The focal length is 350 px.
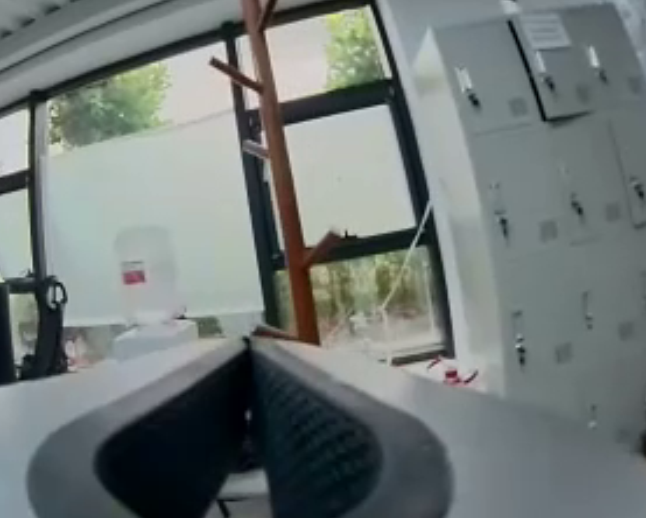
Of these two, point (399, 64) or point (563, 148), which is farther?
point (399, 64)

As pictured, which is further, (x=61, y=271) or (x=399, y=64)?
(x=61, y=271)

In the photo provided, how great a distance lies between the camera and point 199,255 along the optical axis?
81.32 inches

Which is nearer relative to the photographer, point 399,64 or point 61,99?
point 399,64

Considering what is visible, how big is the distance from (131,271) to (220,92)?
4.069ft

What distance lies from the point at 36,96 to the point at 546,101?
3.24 metres

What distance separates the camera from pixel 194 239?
6.740ft

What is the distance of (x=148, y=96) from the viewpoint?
6.502ft

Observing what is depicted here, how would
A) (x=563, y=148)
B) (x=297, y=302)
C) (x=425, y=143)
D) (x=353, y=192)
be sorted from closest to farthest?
(x=297, y=302)
(x=563, y=148)
(x=425, y=143)
(x=353, y=192)

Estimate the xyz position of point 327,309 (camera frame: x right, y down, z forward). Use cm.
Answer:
(2.8, 28.4, 206.2)

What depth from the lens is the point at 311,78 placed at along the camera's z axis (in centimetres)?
195.5

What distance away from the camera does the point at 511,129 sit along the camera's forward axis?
3.833ft

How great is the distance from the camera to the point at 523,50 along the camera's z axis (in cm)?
112.3

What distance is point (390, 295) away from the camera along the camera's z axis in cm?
202.2

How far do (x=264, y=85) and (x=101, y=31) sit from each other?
6.830 feet

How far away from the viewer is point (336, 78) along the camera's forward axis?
76.75 inches

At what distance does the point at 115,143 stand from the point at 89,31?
0.80 meters

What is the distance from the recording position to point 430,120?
151.5 cm

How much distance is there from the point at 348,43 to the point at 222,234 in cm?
142.8

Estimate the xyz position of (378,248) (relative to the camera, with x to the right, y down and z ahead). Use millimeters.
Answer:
(310, -54, 1998)

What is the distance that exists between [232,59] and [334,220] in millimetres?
1197

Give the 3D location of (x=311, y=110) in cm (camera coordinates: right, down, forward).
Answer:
(-5.0, -84.9, 191.9)

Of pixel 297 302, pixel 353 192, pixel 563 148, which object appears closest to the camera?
pixel 297 302
